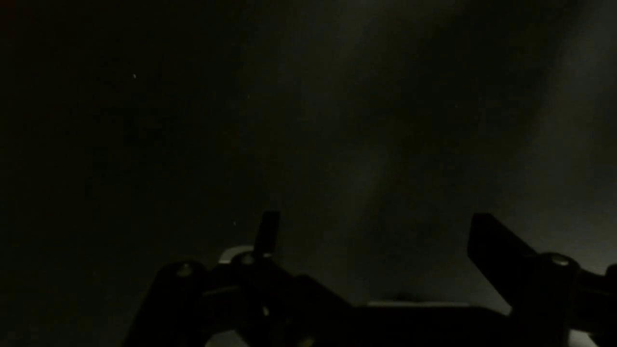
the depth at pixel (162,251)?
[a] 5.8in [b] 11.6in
b

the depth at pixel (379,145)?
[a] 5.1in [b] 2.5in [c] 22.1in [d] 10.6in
d

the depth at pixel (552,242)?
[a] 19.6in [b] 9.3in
b

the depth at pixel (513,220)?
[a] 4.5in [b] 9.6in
b

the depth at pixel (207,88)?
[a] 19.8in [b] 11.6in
b

